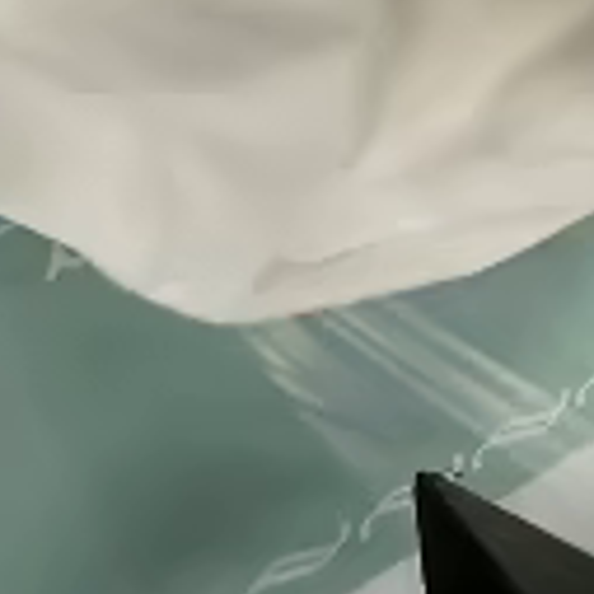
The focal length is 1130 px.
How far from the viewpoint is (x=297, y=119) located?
0.751ft

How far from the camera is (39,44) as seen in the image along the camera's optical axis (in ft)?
0.638

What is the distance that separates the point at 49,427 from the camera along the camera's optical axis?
22.0 centimetres

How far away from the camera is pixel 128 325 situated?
22.3cm

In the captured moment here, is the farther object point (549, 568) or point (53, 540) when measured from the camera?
point (53, 540)

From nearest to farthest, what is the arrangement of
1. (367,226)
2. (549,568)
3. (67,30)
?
(549,568)
(67,30)
(367,226)

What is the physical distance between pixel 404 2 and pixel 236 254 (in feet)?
0.203

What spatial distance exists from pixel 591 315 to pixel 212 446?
0.113 m

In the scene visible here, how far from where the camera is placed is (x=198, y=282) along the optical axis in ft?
0.753

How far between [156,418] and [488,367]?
93mm

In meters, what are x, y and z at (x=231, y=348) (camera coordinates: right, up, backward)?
(-0.014, -0.011, -0.240)

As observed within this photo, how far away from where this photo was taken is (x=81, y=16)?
19.7cm

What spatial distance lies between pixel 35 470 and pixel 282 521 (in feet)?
0.228

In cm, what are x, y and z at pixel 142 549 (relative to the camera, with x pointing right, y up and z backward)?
(-3.4, -5.6, -24.5)

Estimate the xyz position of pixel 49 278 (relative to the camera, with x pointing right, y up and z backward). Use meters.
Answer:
(-0.047, 0.004, -0.210)

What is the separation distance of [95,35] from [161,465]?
93mm

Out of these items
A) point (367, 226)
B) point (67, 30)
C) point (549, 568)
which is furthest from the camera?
point (367, 226)

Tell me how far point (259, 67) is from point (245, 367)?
0.064 meters

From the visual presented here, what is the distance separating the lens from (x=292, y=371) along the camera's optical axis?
25.1 centimetres

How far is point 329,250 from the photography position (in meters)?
0.246

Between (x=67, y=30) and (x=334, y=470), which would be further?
(x=334, y=470)

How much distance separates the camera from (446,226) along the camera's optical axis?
0.261 m
